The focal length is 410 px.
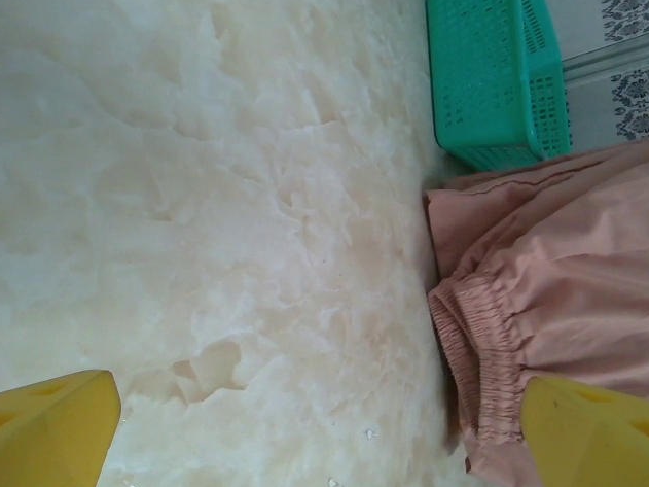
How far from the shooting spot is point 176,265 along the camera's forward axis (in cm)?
18.4

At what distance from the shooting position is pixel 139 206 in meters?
0.173

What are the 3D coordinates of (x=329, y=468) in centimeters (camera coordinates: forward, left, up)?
(25.8, -0.3, -14.5)

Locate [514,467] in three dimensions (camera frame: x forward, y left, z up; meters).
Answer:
(0.379, -0.179, -0.211)

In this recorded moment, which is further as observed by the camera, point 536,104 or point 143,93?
point 536,104

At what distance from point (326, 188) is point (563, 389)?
0.219 m

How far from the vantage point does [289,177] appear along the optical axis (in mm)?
255

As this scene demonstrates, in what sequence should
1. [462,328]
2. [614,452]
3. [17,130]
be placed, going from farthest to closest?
1. [462,328]
2. [17,130]
3. [614,452]

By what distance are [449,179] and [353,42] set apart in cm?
20.8

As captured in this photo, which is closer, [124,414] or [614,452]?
[614,452]

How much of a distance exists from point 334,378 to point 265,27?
23.0 centimetres

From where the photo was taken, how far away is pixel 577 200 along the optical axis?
13.09 inches

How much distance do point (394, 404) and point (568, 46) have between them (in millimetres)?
659

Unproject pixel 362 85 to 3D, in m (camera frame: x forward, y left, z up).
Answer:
(0.342, -0.032, 0.133)

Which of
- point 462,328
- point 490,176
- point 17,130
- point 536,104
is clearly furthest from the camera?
point 536,104

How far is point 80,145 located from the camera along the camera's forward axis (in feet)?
0.510

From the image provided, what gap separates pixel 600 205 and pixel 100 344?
35.2cm

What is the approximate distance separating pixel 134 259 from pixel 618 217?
0.342 m

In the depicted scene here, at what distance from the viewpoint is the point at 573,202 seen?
334 millimetres

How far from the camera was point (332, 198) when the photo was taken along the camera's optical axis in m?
0.290

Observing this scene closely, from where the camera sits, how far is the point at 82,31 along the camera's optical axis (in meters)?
0.161

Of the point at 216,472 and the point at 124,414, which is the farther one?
the point at 216,472

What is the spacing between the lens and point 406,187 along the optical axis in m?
0.391
